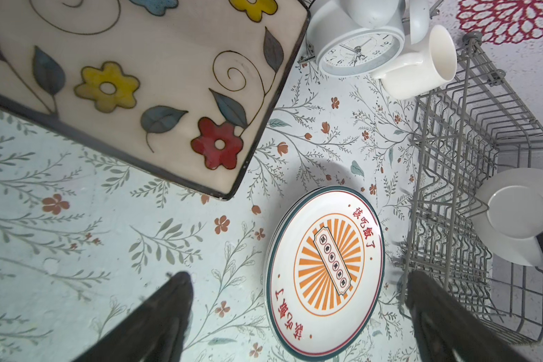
Check whether the flower-patterned square plate at (144, 40) sits less than 80 millimetres away from the jaw tips.
no
